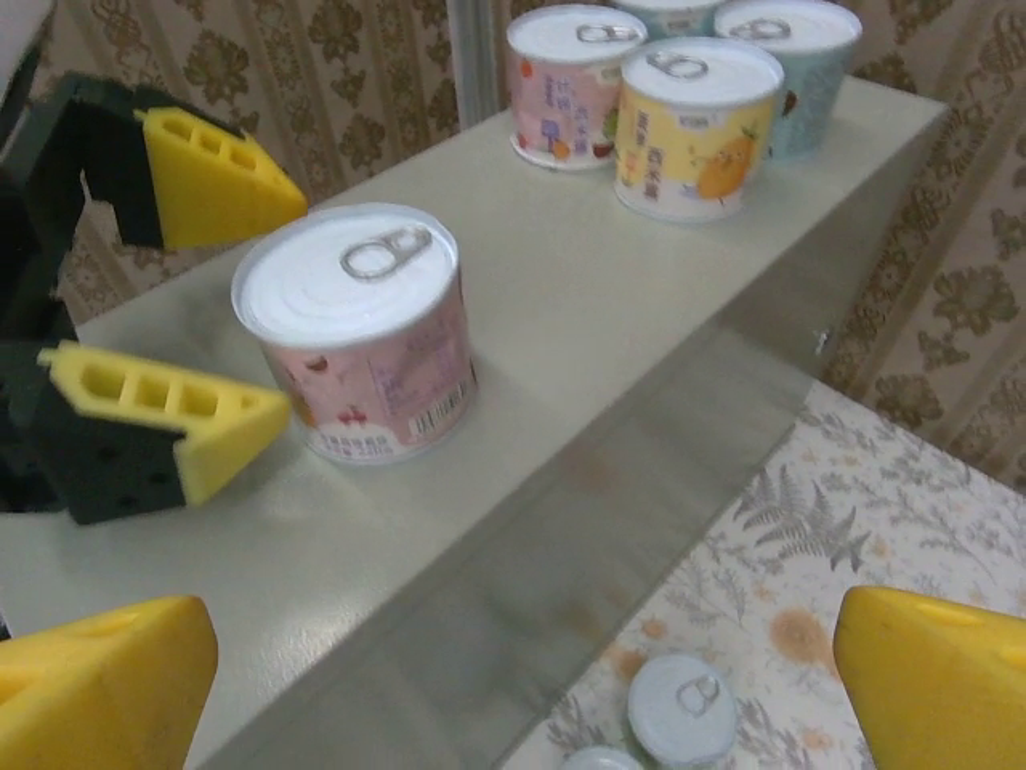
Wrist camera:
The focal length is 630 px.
Width across the pink can at (361,329), please. Report lengths in inches.
2.7 in, roughly.
